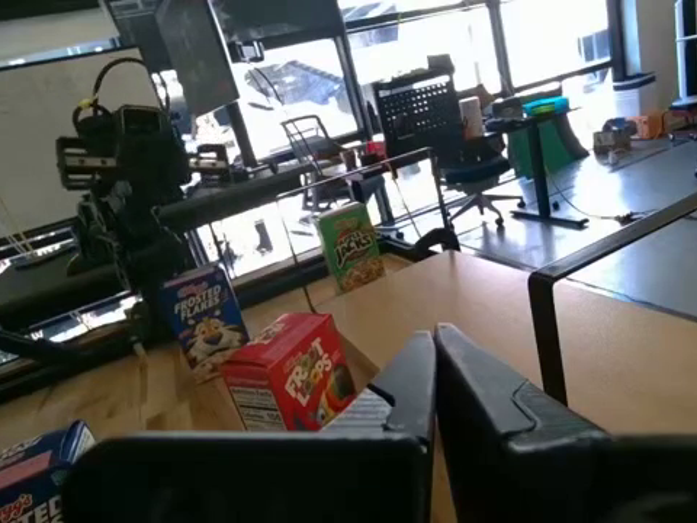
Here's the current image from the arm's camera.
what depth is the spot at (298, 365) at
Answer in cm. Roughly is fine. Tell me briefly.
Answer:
The depth of the spot at (298, 365) is 31 centimetres.
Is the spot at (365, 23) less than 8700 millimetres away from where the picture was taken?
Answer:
Yes
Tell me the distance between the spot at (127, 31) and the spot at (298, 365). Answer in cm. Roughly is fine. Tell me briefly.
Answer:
The distance separating the spot at (127, 31) and the spot at (298, 365) is roughly 351 centimetres.
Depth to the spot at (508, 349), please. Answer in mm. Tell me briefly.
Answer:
From the lens, the spot at (508, 349) is about 361 millimetres away.
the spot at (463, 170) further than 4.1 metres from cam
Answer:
No
